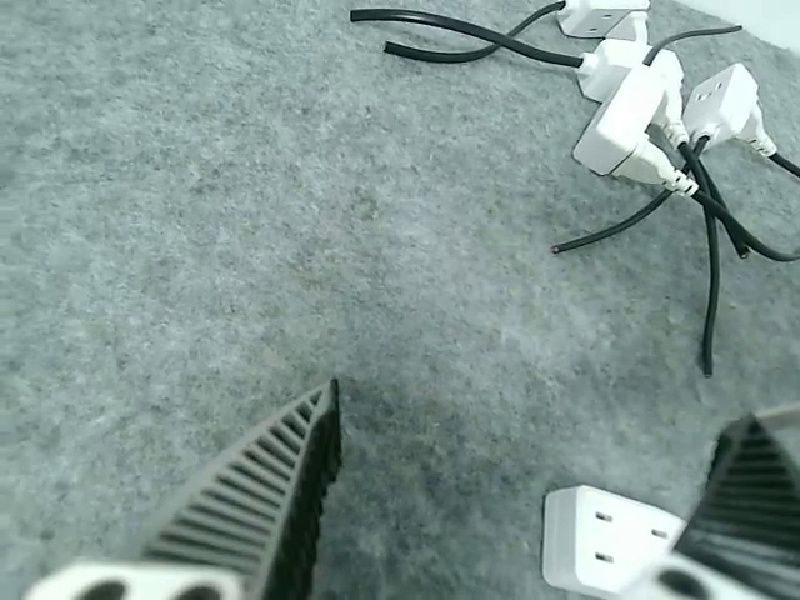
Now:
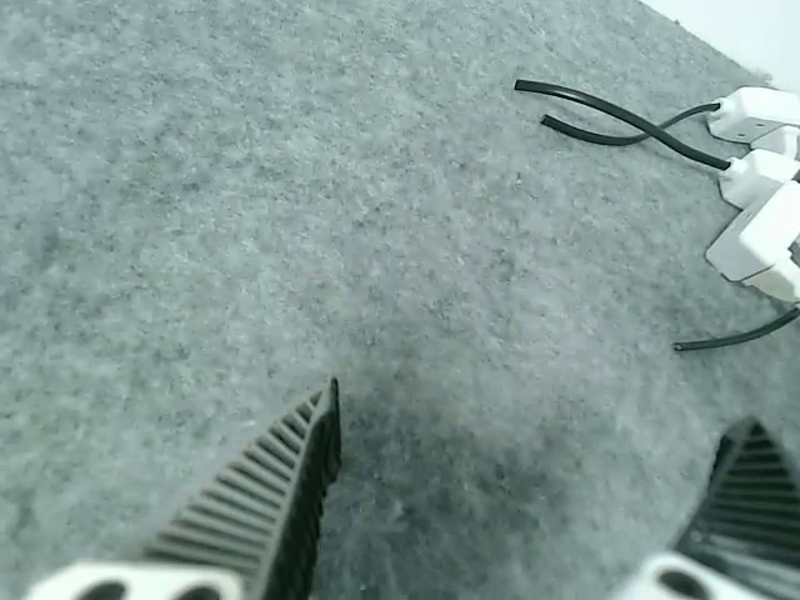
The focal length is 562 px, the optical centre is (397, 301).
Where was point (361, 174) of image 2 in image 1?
[192, 138]
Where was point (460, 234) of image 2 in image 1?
[312, 181]
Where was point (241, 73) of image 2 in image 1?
[34, 54]
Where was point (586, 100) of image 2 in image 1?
[430, 20]
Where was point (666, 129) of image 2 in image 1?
[516, 36]
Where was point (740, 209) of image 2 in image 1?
[600, 102]
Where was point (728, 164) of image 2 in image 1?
[581, 60]
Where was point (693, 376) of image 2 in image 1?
[574, 275]
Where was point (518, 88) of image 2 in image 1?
[354, 19]
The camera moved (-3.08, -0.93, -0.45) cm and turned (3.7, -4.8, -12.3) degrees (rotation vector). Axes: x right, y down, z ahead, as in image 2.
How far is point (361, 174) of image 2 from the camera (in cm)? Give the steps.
In image 1: (192, 138)
Lens distortion: small
Without the rotation = (192, 138) rotated by (-3.7, 4.8, 12.3) degrees = (280, 147)
Parallax in x = 280 - 361 = -81 px
Pixels from centre = 280 - 397 = -117 px
Depth = (focal length * move right - pixels from centre * move ahead) / parallax = (562 * (-3.08) - (-117) * (-0.45)) / (-81) = (-1730.96 - 52.65) / (-81) = -1783.61 / (-81) = 22.0 cm
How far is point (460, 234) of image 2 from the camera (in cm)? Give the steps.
In image 1: (312, 181)
Lens distortion: small
Without the rotation = (312, 181) rotated by (-3.7, 4.8, 12.3) degrees = (383, 209)
Parallax in x = 383 - 460 = -77 px
Pixels from centre = 383 - 397 = -14 px
Depth = (focal length * move right - pixels from centre * move ahead) / parallax = (562 * (-3.08) - (-14) * (-0.45)) / (-77) = (-1730.96 - 6.3) / (-77) = -1737.26 / (-77) = 22.6 cm
